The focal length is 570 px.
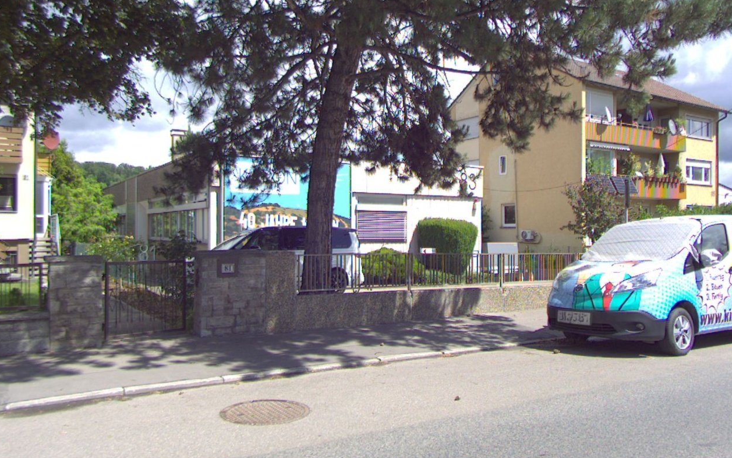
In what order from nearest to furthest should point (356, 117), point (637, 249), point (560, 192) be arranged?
point (637, 249) → point (356, 117) → point (560, 192)

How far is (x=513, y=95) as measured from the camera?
1109 cm

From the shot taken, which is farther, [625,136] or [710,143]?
[710,143]

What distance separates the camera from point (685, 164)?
3663 centimetres

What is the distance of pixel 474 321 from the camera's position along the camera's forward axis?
377 inches

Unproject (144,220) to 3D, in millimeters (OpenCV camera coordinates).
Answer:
(-10639, -393, 27060)

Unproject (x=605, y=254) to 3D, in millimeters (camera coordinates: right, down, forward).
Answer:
(3446, 356, 8452)

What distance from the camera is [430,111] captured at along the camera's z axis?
11903mm

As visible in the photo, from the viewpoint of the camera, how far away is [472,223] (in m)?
23.8

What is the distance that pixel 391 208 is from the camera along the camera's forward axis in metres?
23.4

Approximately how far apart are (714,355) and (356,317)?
4921 mm

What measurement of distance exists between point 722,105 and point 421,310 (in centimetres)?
3633

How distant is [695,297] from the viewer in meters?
8.01

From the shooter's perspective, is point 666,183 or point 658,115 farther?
point 658,115

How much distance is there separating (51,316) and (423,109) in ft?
31.1

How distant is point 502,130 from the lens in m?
12.1

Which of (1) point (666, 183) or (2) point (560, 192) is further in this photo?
(1) point (666, 183)

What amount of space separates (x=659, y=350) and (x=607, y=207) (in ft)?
72.2

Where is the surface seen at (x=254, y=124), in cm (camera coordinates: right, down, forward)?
(-236, -212, 1198)

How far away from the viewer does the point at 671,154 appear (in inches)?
1407

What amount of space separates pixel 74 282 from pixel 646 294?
727cm

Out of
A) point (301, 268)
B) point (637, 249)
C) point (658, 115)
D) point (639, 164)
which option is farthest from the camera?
point (658, 115)

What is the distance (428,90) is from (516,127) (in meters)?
1.90
